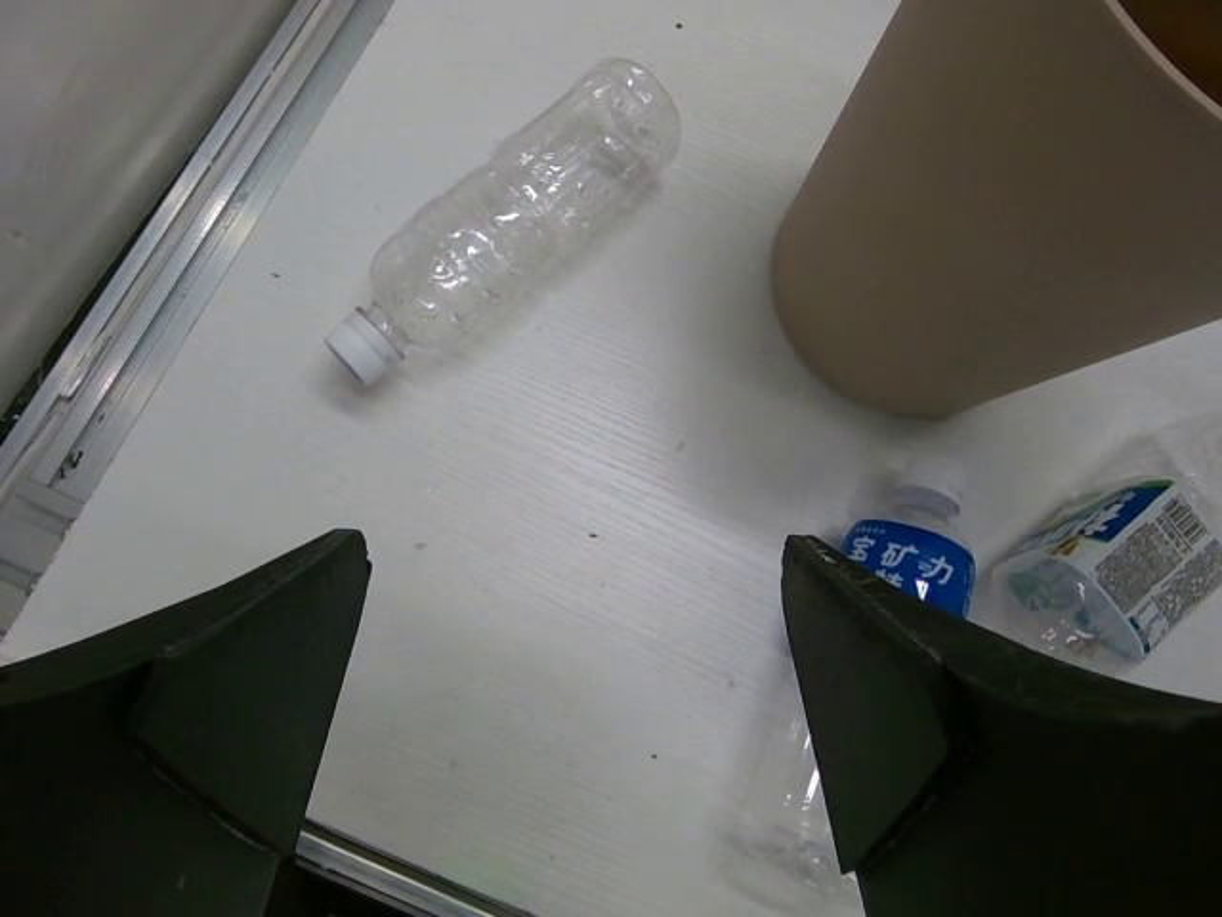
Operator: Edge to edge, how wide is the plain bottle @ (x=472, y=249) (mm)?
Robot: 61 mm
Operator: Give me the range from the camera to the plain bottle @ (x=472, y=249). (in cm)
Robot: 35.5 cm
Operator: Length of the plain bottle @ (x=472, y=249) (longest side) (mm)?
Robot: 213 mm
